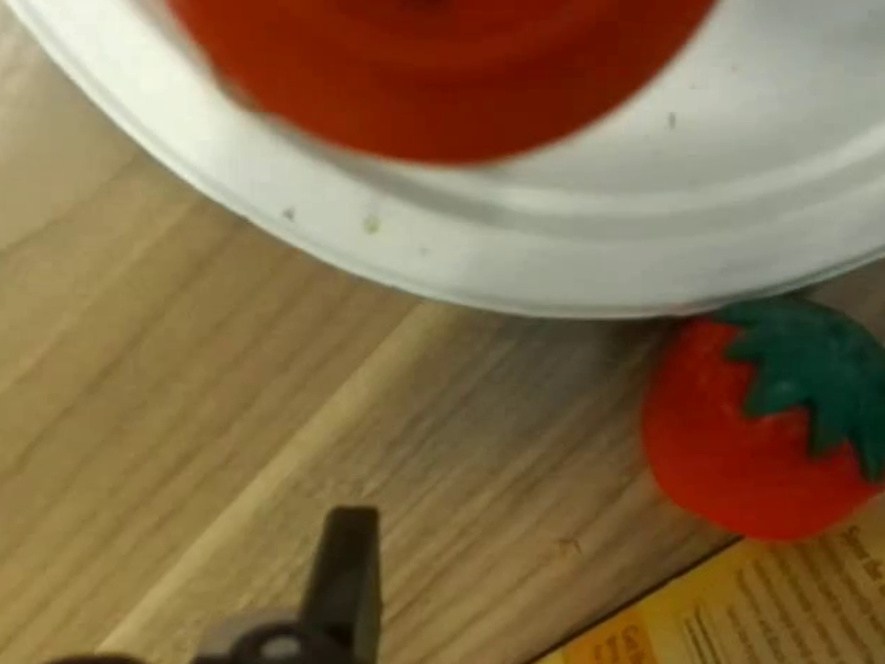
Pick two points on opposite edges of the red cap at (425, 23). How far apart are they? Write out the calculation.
Real span ≈ 3.5 cm
Opposite edges: (183, 23), (698, 23)
Span in pixels = 698 − 183 = 515 px
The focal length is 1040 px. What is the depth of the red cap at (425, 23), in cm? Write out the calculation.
Depth = focal length × real span / span in pixels = 1040 × 3.5 / 515 = 7.1 cm
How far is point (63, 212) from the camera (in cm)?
18.5
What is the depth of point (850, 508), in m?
0.179
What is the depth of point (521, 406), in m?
0.210
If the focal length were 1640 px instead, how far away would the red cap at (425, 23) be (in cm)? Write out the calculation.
Depth = focal length × real span / span in pixels = 1640 × 3.5 / 515 = 11.1 cm
